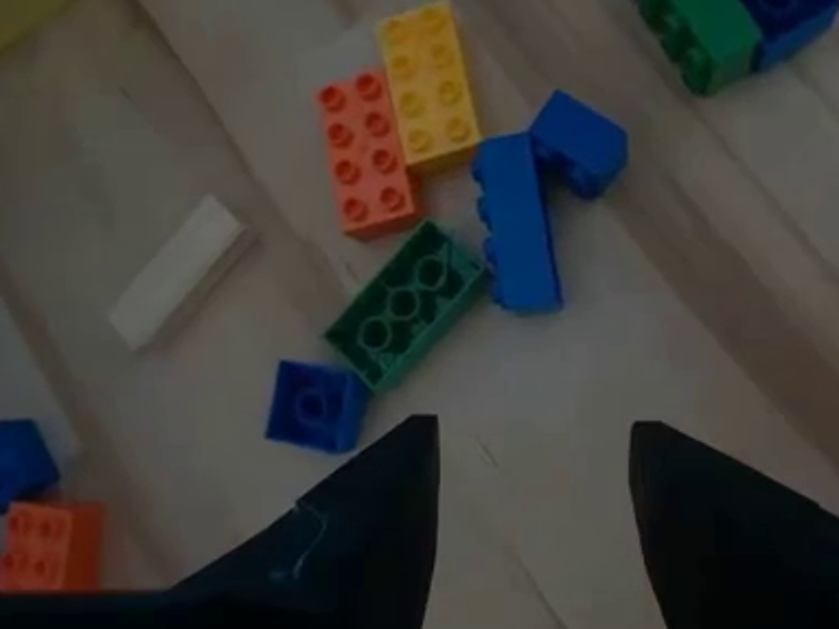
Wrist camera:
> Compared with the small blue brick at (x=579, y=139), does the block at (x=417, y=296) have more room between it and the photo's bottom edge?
no
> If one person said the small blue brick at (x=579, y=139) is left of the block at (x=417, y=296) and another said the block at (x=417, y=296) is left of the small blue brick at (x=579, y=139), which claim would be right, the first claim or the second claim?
the second claim
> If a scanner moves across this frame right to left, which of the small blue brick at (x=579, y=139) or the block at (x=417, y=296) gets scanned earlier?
the small blue brick
